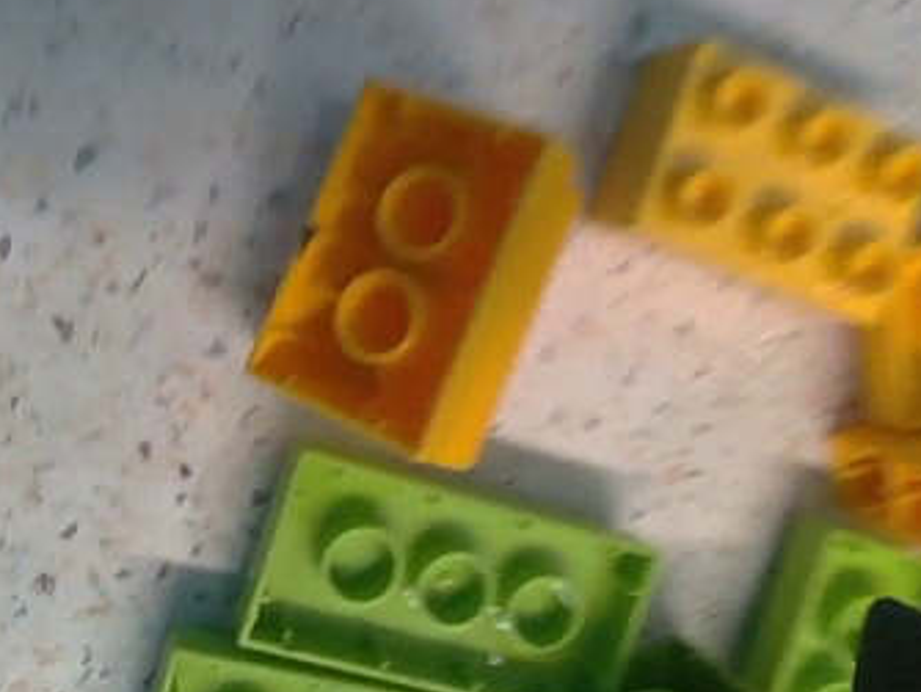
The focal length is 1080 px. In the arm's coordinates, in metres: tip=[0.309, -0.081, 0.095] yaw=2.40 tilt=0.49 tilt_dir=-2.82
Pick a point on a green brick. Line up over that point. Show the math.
Green brick: at (403, 580)
Going straight down, the gripper lands at: (253, 451)
Offset right in the picture ≈ 0.023 m
Offset up in the picture ≈ -0.021 m
Picture right, in the arm's axes = (cos(yaw), sin(yaw)) = (cos(2.40), sin(2.40)) = (-0.737, 0.675)
Picture up, in the arm's axes = (-sin(yaw), cos(yaw)) = (-0.675, -0.737)
Move = offset right * picture right + offset up * picture up = 0.023 * (-0.737, 0.675) + (-0.021) * (-0.675, -0.737) = (-0.003, 0.031) m
Goal = tip + move = (0.309, -0.081) + (-0.003, 0.031) = (0.306, -0.050) m
Distance to move = sqrt((-0.003)^2 + 0.031^2) = 0.031 m
Already lined up (within 0.02 m)? 0.031 >= 0.02, so no
